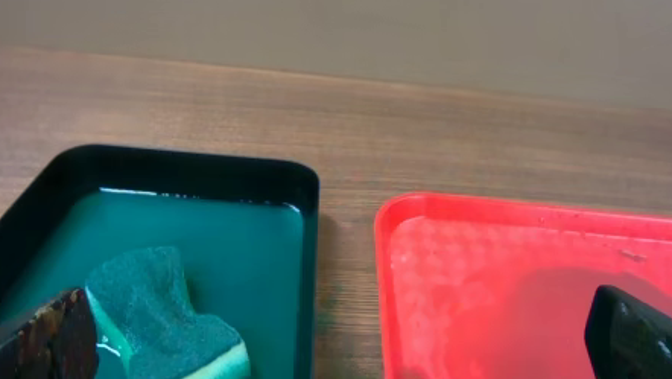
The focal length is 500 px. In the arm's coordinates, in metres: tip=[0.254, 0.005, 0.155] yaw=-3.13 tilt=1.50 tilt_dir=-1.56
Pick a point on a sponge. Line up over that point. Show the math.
Sponge: at (181, 350)
Going straight down, the gripper lands: below the picture
Error right in the picture ~ -0.062 m
Error up in the picture ~ 0.090 m
Picture right, in the arm's axes = (cos(yaw), sin(yaw)) = (cos(-3.13), sin(-3.13)) = (-1.000, -0.012)
Picture up, in the arm's axes = (-sin(yaw), cos(yaw)) = (0.012, -1.000)
Move = error right * picture right + error up * picture up = -0.062 * (-1.000, -0.012) + 0.090 * (0.012, -1.000) = (0.063, -0.089) m
Target = tip + move = (0.254, 0.005) + (0.063, -0.089) = (0.317, -0.084) m
Length of the move = sqrt(0.063**2 + (-0.089)**2) = 0.109 m
Lined up already (within 0.02 m)? 0.109 >= 0.02, so no
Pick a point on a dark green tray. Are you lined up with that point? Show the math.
Dark green tray: at (114, 200)
Going straight down, the gripper lands: below the picture
Error right in the picture ~ -0.152 m
Error up in the picture ~ 0.227 m
Picture right, in the arm's axes = (cos(yaw), sin(yaw)) = (cos(-3.13), sin(-3.13)) = (-1.000, -0.012)
Picture up, in the arm's axes = (-sin(yaw), cos(yaw)) = (0.012, -1.000)
Move = error right * picture right + error up * picture up = -0.152 * (-1.000, -0.012) + 0.227 * (0.012, -1.000) = (0.155, -0.225) m
Target = tip + move = (0.254, 0.005) + (0.155, -0.225) = (0.409, -0.220) m
Length of the move = sqrt(0.155**2 + (-0.225)**2) = 0.273 m
Lined up (within 0.02 m)? 0.273 >= 0.02, so no
